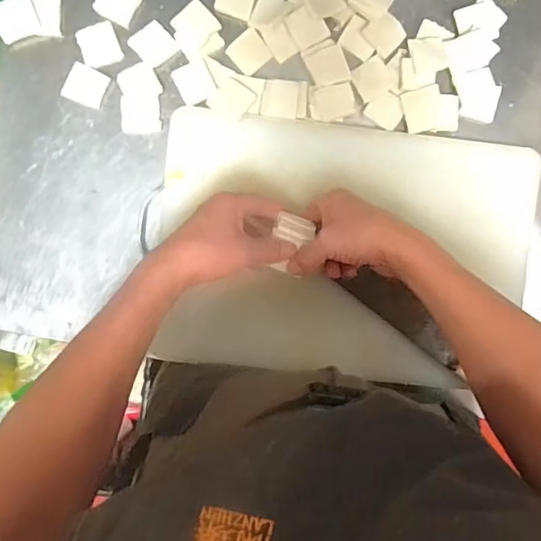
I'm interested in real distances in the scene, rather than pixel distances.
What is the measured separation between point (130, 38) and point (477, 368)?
0.52 m

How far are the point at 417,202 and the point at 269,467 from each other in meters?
0.42

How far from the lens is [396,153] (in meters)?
0.61

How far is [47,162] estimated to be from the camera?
2.124ft

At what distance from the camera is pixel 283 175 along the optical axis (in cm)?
60.6

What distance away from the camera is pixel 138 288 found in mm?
446

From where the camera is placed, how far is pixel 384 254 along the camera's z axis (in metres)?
0.48

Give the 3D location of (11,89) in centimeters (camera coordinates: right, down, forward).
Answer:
(-30.5, -21.5, 63.8)

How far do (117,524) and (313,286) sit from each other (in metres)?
0.41

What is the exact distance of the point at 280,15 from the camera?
60.5cm

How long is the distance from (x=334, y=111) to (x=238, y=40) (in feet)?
0.46

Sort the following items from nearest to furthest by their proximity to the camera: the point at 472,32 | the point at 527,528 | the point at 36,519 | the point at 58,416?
1. the point at 527,528
2. the point at 36,519
3. the point at 58,416
4. the point at 472,32

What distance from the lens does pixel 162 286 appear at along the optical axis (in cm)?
45.8

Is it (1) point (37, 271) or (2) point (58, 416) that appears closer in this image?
(2) point (58, 416)

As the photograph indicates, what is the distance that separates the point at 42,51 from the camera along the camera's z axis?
0.63 m

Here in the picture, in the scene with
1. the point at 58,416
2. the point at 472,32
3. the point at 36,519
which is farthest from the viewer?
the point at 472,32

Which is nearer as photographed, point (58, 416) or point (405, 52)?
point (58, 416)

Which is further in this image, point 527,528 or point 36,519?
point 36,519

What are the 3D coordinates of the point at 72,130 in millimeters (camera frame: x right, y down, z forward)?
(-235, -167, 639)

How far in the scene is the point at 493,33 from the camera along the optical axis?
0.60 m

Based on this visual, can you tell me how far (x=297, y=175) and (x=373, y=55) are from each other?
168mm

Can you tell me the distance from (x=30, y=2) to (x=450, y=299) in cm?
56.7

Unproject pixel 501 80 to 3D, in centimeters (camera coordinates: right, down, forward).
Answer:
(27.8, -22.9, 61.5)
